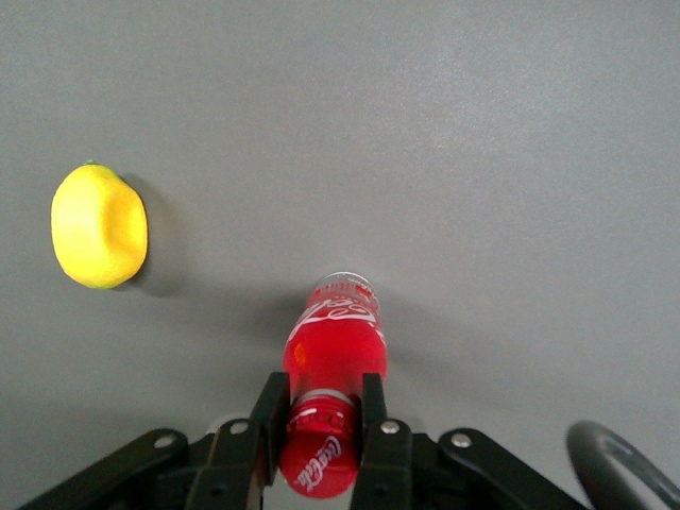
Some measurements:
If you measured the fruit at [98, 225] with a tape, what would you get along its longest side? Roughly is fine.
~8cm
